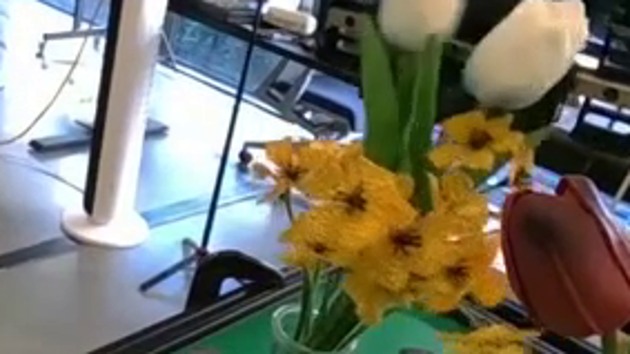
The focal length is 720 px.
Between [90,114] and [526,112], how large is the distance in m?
3.44

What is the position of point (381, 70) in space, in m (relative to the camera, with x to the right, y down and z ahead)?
(0.024, -0.040, 0.284)

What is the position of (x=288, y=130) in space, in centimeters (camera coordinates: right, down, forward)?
(-14.3, -22.5, 362.3)

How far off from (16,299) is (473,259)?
2.06 meters

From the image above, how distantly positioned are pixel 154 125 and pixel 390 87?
346.6 cm

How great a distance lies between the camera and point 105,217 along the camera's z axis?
8.388 feet

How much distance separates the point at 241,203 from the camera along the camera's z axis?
10.180 ft

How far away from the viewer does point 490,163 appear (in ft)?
1.01

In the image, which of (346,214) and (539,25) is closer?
(346,214)

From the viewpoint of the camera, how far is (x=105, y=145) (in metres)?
2.45

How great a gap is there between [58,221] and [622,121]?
2.46m

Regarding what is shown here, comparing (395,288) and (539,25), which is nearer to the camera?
(395,288)

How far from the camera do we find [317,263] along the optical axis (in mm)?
287

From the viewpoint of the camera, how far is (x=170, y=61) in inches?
167.76

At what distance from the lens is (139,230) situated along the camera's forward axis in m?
2.60

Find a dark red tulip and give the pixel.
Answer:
(573, 257)

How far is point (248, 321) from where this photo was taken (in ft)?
2.10

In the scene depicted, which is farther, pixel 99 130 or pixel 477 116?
pixel 99 130
